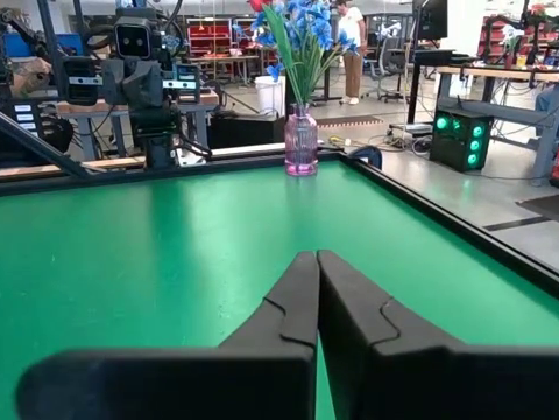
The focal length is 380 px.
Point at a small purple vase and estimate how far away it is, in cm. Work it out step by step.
Pixel: (301, 130)
Edges: (301, 105), (301, 175)
Size in pixels = 175 − 105 = 70 px
Actual size ≈ 13.3 cm
Distance from the camera = focal length × actual size / size in pixels = 380 × 13.3 / 70 = 72.2 cm
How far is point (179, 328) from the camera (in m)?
0.36
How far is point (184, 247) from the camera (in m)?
0.50
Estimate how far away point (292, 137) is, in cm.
71.1
